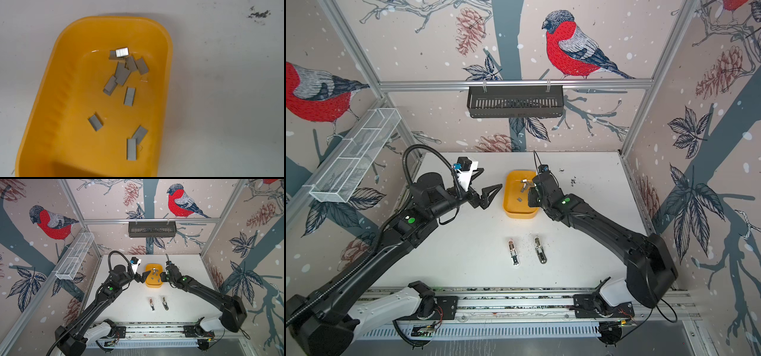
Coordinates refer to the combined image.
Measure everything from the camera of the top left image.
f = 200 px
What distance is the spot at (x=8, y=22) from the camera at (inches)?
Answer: 15.0
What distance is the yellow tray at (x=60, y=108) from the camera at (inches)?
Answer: 11.2
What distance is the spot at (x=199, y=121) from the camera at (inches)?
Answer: 11.2
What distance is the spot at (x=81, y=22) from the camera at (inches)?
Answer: 11.1
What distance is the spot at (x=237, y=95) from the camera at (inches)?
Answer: 11.7
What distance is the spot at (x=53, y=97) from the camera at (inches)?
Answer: 10.5
